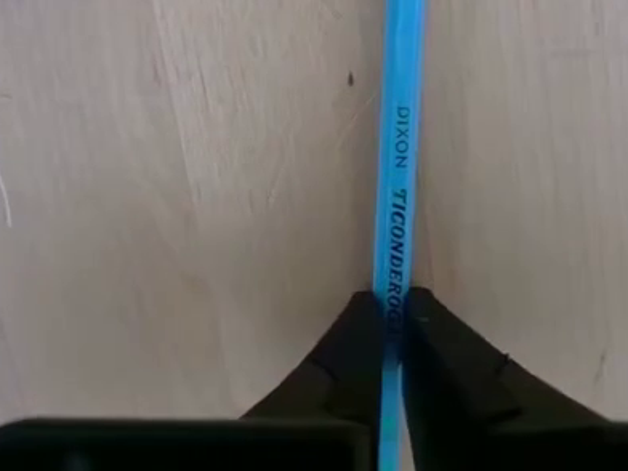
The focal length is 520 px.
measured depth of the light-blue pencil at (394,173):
9 centimeters
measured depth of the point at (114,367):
10 centimeters
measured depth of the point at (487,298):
10 centimeters
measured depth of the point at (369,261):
10 centimeters
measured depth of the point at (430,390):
7 centimeters
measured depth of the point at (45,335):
10 centimeters
